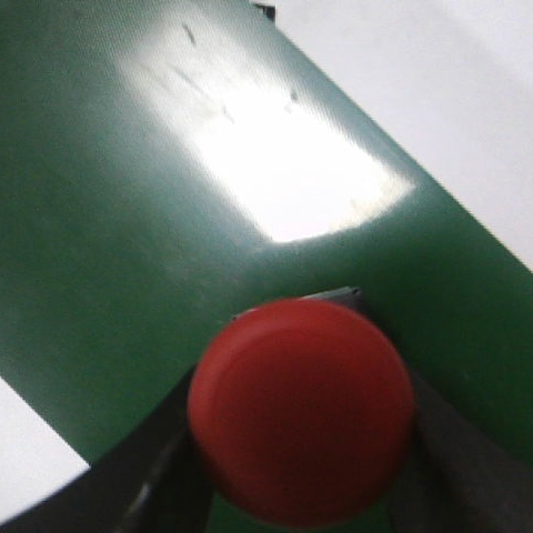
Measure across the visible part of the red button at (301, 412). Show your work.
True size ≈ 3.5 cm
Endpoints: (202, 452), (405, 372)
Size in pixels = √((405 - 202)² + (452 - 372)²) = 218 px
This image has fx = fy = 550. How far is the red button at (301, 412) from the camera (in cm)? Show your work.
Distance = focal length · true size / size in pixels = 550 · 3.5 / 218 = 8.8 cm
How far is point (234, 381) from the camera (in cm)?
8.4
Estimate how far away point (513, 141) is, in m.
0.250
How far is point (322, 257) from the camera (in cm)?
18.2
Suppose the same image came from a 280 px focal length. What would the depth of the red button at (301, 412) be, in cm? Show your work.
Distance = focal length · true size / size in pixels = 280 · 3.5 / 218 = 4.5 cm
